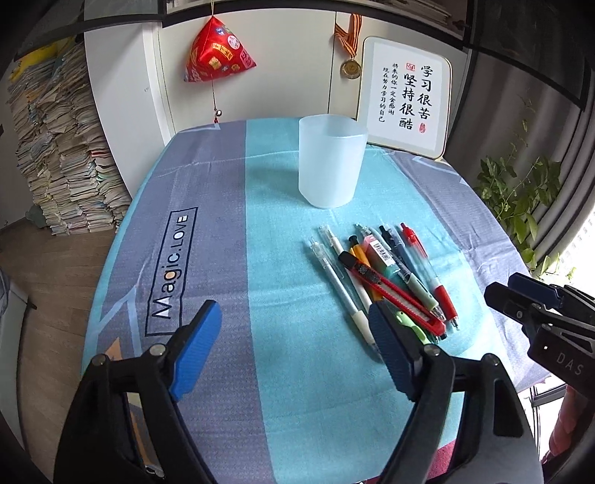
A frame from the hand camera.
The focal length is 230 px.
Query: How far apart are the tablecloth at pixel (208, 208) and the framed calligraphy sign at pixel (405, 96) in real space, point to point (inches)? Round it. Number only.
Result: 16
